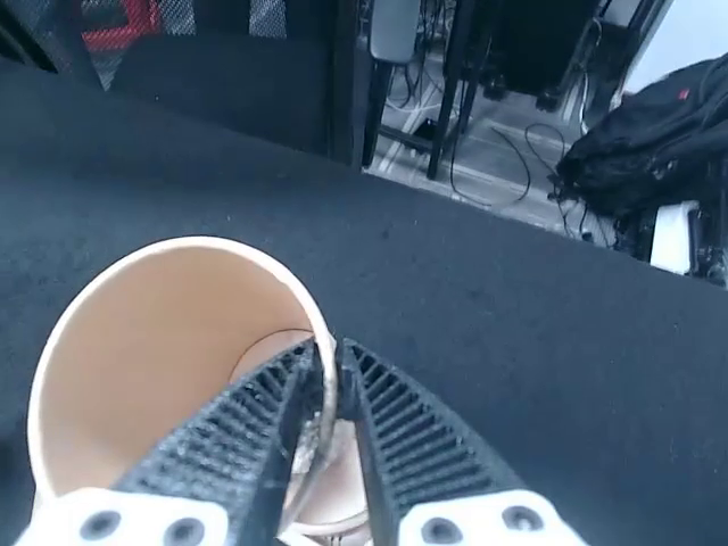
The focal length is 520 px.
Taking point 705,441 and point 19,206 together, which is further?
point 19,206

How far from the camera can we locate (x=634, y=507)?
0.336 m

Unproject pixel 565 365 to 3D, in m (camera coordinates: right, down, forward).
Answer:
(0.155, 0.075, 0.385)

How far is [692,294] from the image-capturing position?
412 millimetres

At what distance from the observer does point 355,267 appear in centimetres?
43.2

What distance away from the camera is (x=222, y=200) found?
1.541 ft

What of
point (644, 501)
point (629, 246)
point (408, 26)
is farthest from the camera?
point (629, 246)

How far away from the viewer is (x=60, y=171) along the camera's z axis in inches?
19.36

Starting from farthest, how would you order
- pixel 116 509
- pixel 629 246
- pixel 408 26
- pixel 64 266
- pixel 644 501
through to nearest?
pixel 629 246 → pixel 408 26 → pixel 64 266 → pixel 644 501 → pixel 116 509

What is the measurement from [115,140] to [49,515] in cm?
50.3

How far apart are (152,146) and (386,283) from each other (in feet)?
0.891

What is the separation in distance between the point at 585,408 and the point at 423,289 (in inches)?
5.71

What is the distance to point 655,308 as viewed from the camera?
0.406 metres

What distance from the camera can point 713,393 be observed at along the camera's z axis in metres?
0.372

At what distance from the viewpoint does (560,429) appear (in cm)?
36.3

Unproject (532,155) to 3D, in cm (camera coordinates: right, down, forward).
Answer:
(43.7, -27.5, 129.2)

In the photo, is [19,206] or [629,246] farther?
[629,246]

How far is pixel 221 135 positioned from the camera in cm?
51.0

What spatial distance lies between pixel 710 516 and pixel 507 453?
13.2 cm

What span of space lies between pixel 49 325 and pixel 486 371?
0.341 meters

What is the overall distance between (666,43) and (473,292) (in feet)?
3.312

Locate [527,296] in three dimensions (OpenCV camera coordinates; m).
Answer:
(0.136, 0.025, 0.415)

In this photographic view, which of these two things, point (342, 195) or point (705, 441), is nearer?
point (705, 441)
